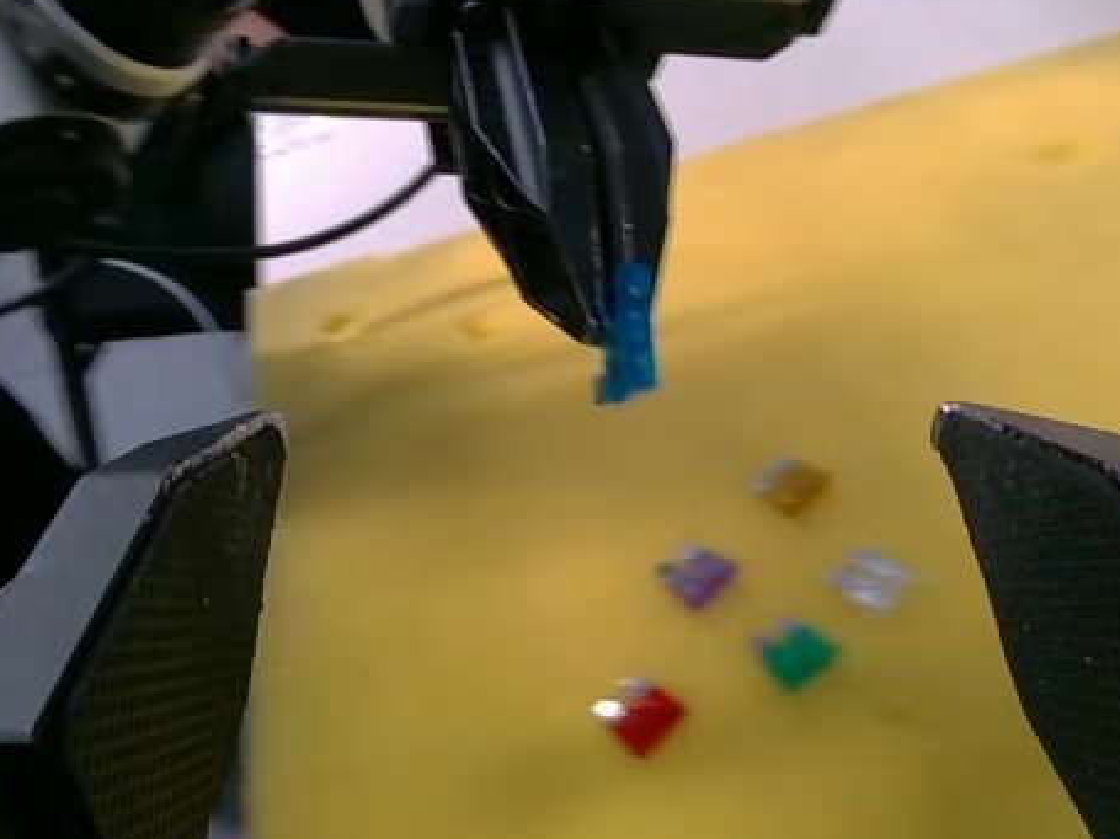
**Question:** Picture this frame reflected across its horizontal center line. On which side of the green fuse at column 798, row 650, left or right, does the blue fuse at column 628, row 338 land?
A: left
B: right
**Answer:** A

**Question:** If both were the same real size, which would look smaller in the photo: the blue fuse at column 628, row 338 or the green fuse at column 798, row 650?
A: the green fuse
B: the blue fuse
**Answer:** A

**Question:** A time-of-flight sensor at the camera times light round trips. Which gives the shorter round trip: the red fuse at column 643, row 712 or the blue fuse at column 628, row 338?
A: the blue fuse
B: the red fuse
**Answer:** A

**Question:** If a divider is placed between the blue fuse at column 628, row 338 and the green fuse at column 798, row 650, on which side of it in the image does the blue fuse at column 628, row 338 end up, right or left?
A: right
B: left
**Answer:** B

